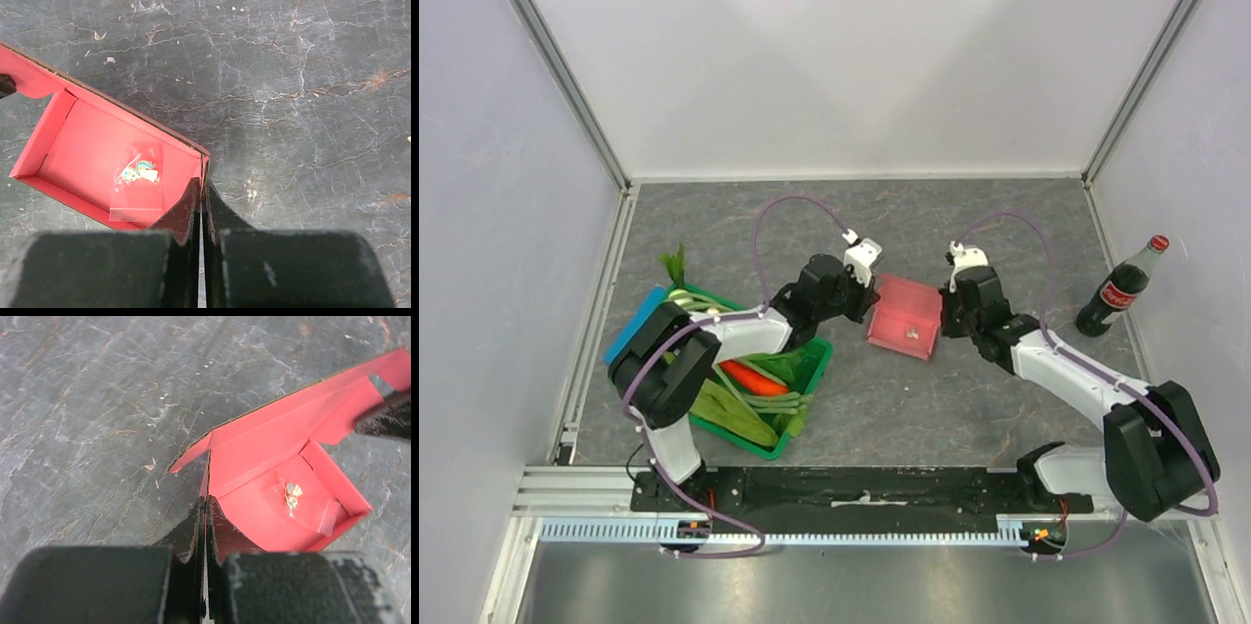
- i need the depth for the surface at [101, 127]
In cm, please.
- Roughly 21.5 centimetres.
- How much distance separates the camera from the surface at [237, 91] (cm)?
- Roughly 21.6 centimetres.
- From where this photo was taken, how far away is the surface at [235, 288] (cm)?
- Roughly 3.1 centimetres.
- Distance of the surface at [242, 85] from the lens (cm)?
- Roughly 21.6 centimetres.
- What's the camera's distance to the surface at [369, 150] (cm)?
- Roughly 20.9 centimetres.
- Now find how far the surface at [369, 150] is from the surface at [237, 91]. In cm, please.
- Roughly 12.1 centimetres.
